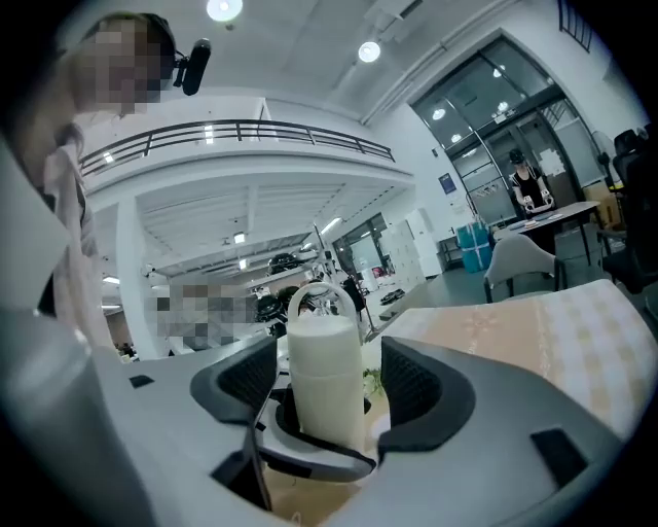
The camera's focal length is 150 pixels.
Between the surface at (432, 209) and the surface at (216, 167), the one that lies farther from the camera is the surface at (432, 209).
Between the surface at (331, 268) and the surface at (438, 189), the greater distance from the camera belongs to the surface at (438, 189).
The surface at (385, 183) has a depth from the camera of 3.17 metres.
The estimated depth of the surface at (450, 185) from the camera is 2.83 metres.
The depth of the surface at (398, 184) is 3.40 metres.
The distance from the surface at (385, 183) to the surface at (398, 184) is 0.52 metres.
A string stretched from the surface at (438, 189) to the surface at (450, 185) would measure 0.32 metres.
